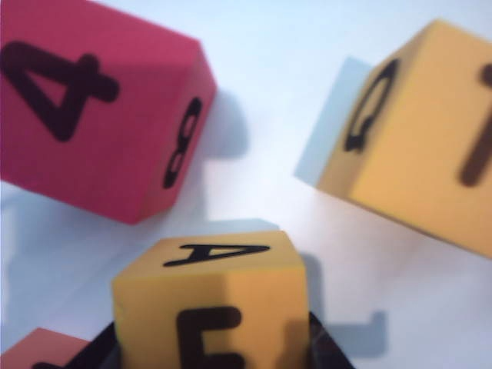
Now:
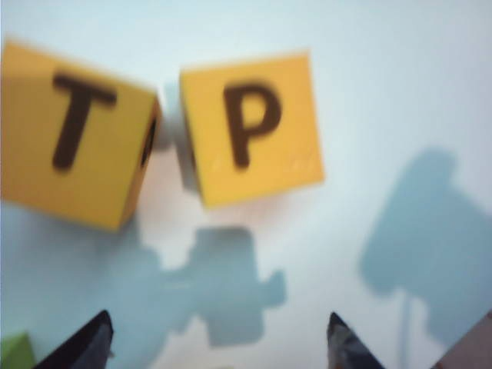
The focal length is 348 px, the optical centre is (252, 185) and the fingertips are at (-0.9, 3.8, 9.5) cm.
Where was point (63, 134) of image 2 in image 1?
[478, 140]
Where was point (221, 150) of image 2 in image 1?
out of view
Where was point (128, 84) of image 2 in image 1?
out of view
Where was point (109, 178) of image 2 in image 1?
out of view
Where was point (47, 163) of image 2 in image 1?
[450, 176]
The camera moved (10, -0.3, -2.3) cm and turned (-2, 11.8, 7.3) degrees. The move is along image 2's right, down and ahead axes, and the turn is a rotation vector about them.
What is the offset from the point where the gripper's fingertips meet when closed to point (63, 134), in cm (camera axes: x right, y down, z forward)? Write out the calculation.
Match in image 1: (478, 140)
Lens distortion: small
Without the rotation = (478, 140) rotated by (2, -11.8, -7.3) degrees = (381, 111)
Shift in x = 381 - 63 = 318 px
Pixels from centre = 381 - 252 = 129 px
Depth = (focal length × move right - pixels from centre × move ahead) / shift = (348 × 10 - 129 × (-2.3)) / 318 = (3480 - (-296.7)) / 318 = 3776.7 / 318 = 11.9 cm
Right of the camera = (x - centre x) × depth / focal length = (63 - 252) × 11.9 / 348 = -6.5 cm
Down from the camera = (y - centre y) × depth / focal length = (134 - 185) × 11.9 / 348 = -1.7 cm
Offset = (right, down, depth) - fingertips = (-6.5, -1.7, 11.9) - (-0.9, 3.8, 9.5) = (-5.6, -5.5, 2.4) cm
Between the fingers? no
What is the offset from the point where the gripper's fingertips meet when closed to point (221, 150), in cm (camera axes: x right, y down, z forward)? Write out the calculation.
Match in image 1: out of view, so can't triangulate
Estimated depth ≈ 13.3 cm
Right of the camera = (x - centre x) × depth / focal length = (221 - 252) × 13.3 / 348 = -1.2 cm
Down from the camera = (y - centre y) × depth / focal length = (150 - 185) × 13.3 / 348 = -1.3 cm
Offset = (right, down, depth) - fingertips = (-1.2, -1.3, 13.3) - (-0.9, 3.8, 9.5) = (-0.3, -5.1, 3.8) cm
Between the fingers? no
